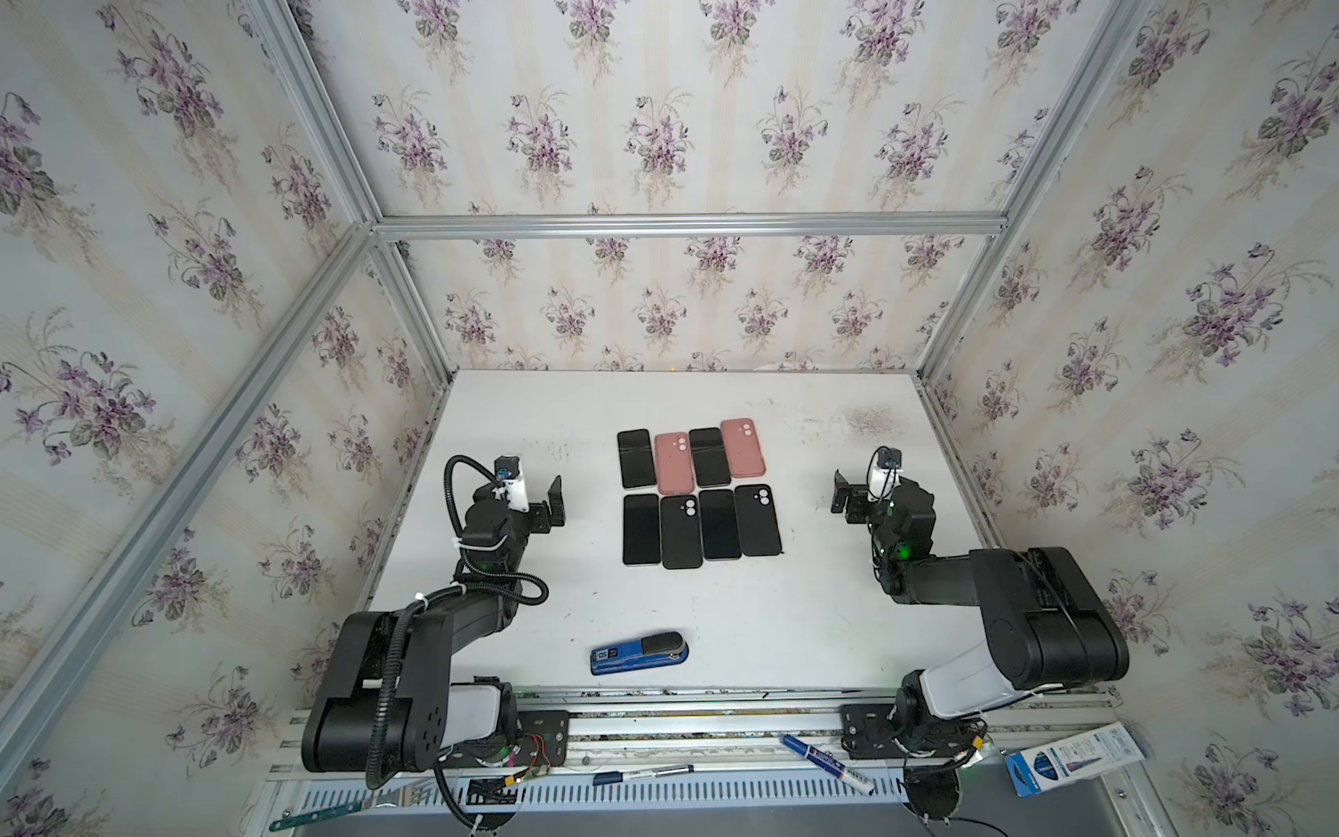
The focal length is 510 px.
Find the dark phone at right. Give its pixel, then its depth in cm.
(634, 446), 108.7 cm
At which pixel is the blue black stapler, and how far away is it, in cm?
(654, 648), 78.3 cm
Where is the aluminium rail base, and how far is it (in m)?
(630, 721), 0.765 m
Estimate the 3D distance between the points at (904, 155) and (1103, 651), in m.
0.838
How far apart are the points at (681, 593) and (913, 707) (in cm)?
38.3
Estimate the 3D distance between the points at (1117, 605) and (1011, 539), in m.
0.242
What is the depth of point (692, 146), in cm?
92.9
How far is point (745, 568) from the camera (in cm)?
92.8
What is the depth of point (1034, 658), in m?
0.448
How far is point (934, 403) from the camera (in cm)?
125.6
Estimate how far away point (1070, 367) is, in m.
0.875
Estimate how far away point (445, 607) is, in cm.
53.4
